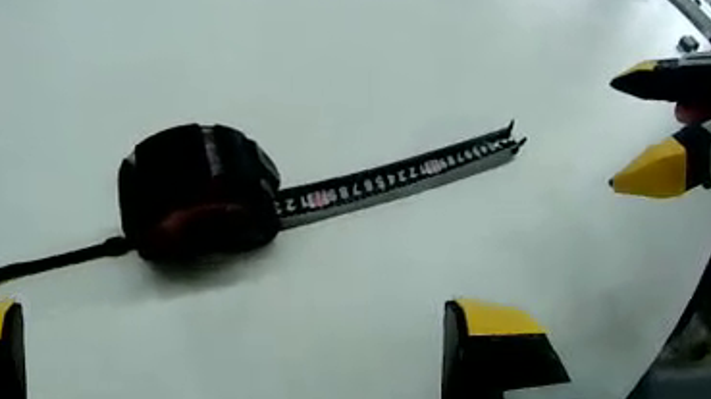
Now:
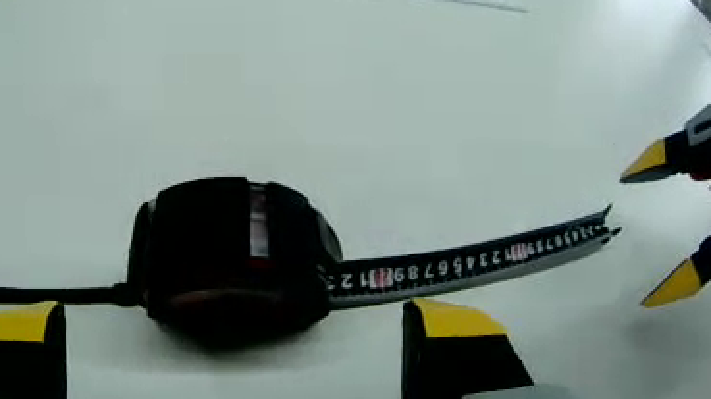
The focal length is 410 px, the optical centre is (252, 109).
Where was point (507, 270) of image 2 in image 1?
[425, 182]
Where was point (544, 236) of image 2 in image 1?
[454, 151]
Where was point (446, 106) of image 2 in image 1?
[352, 64]
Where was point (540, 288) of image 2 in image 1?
[460, 196]
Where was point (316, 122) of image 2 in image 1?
[244, 91]
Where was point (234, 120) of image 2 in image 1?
[176, 100]
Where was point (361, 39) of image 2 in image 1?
[273, 21]
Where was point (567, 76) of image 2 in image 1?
[464, 26]
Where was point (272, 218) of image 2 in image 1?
[221, 150]
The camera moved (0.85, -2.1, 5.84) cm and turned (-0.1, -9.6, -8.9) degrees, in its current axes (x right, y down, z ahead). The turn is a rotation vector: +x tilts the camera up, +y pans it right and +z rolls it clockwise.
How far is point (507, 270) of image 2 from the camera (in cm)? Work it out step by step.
In image 1: (425, 182)
Lens distortion: too large to triangulate
Estimated depth ≈ 20.0 cm
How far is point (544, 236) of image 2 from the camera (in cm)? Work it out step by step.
In image 1: (454, 151)
Lens distortion: too large to triangulate
Estimated depth ≈ 20.9 cm
